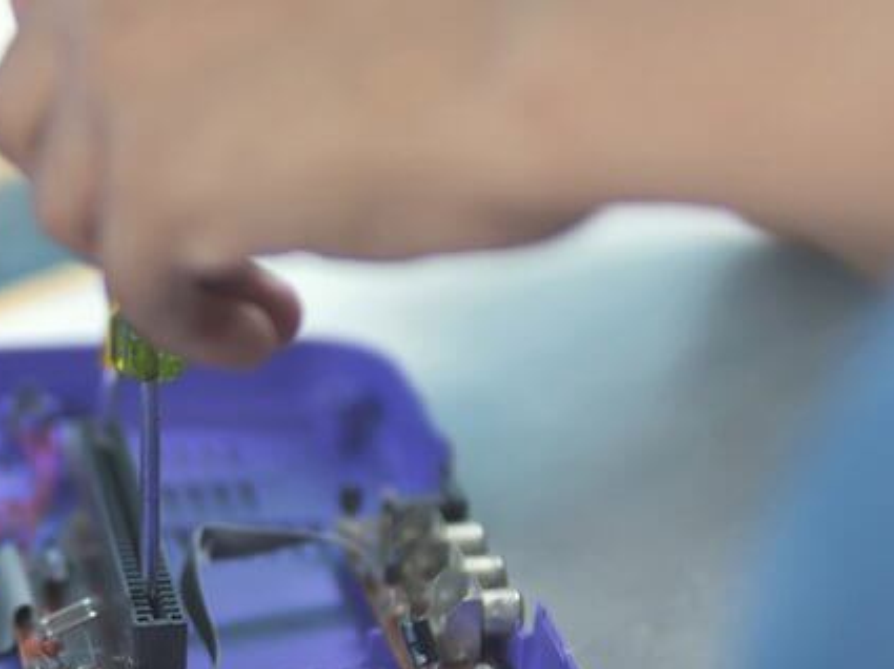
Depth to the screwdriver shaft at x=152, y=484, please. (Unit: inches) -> It's roughly 22.5in from the lens.
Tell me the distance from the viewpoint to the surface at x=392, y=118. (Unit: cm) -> Roughly 49.6cm.
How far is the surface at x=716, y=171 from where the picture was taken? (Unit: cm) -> Roughly 47.9cm from the viewpoint.
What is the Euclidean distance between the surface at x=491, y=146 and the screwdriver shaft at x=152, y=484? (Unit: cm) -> 11.3cm
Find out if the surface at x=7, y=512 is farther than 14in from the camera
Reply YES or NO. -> YES
